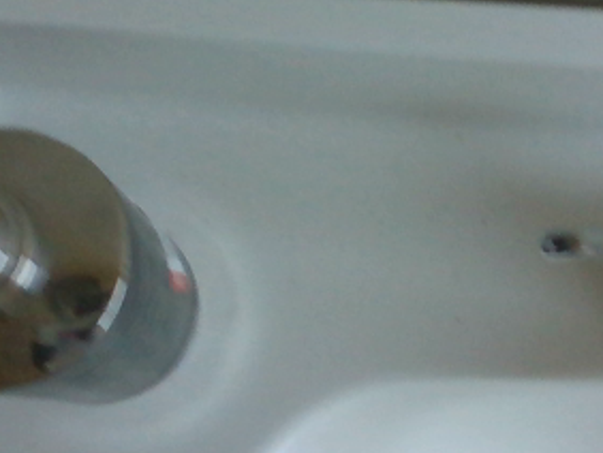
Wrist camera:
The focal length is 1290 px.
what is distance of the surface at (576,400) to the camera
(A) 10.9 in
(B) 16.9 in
B
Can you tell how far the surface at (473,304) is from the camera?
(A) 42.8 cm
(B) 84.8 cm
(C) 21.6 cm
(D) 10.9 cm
A
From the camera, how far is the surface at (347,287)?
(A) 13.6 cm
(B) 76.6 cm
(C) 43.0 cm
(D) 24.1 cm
C
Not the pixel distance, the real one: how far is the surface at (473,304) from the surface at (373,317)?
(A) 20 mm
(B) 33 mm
B
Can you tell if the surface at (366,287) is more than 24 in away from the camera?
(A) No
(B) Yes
A
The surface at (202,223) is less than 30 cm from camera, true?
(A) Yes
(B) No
B
